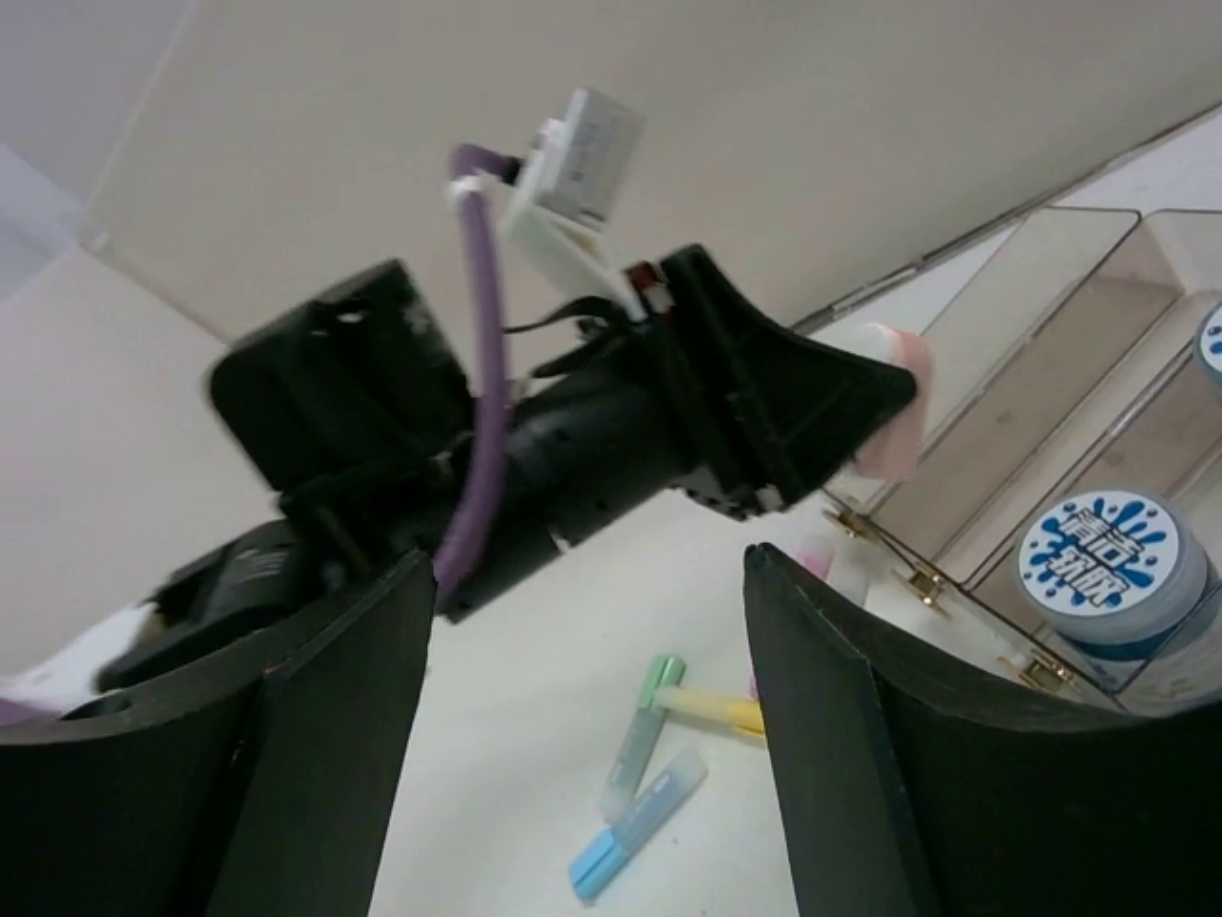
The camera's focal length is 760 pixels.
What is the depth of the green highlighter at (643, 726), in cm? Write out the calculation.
True size ≈ 11.7 cm
Opposite edges: (607, 820), (672, 656)
Size in the image = √((672 - 607)² + (820 - 656)²) = 176 px
Depth = focal length · true size / size in the image = 760 · 11.7 / 176 = 50.5 cm
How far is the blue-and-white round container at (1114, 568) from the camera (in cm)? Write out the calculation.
True size ≈ 6.3 cm
Opposite edges: (1047, 512), (1179, 623)
Size in the image = √((1179 - 1047)² + (623 - 512)²) = 172 px
Depth = focal length · true size / size in the image = 760 · 6.3 / 172 = 27.8 cm
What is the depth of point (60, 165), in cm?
81.3
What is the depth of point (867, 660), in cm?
8.7
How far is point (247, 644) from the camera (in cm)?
9.6
